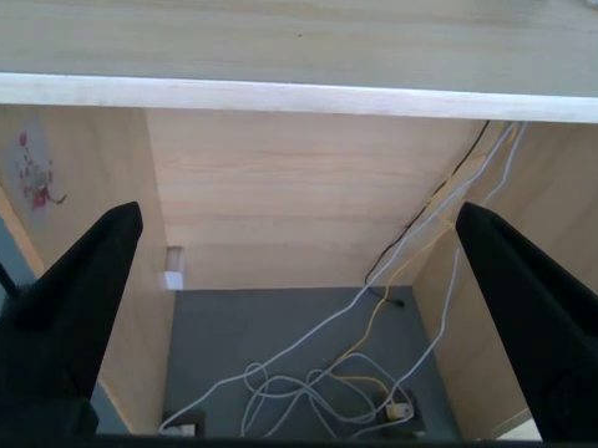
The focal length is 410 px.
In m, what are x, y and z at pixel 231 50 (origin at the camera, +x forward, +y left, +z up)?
(0.273, 0.047, 0.116)

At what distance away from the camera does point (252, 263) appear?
45.11 inches

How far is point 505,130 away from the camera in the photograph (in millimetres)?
861

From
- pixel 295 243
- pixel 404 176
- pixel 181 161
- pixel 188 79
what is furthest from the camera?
pixel 295 243

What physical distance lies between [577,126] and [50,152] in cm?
80.4

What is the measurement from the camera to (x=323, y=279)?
1243 millimetres

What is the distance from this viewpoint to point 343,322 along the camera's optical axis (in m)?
1.189

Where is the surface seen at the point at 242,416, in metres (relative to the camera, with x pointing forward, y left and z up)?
(1.003, 0.145, -0.482)

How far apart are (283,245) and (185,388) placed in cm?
44.7

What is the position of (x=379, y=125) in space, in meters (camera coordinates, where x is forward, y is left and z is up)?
(0.864, -0.162, 0.203)

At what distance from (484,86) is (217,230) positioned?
2.714ft

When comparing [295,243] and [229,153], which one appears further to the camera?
[295,243]

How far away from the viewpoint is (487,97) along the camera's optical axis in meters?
0.284

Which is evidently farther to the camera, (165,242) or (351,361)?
(351,361)

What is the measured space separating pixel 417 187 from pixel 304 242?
32.0 centimetres

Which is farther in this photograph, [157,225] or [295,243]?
[295,243]

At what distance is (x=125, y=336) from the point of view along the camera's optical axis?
2.109 ft

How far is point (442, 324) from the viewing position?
1.137 metres

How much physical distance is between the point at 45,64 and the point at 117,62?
0.146ft

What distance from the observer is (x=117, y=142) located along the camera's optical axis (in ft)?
1.921

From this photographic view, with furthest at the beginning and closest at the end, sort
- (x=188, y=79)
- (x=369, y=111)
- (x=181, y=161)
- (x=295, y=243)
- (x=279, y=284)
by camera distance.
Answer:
1. (x=279, y=284)
2. (x=295, y=243)
3. (x=181, y=161)
4. (x=369, y=111)
5. (x=188, y=79)

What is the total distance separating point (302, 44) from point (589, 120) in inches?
8.36

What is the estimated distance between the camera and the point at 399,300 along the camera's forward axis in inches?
49.87
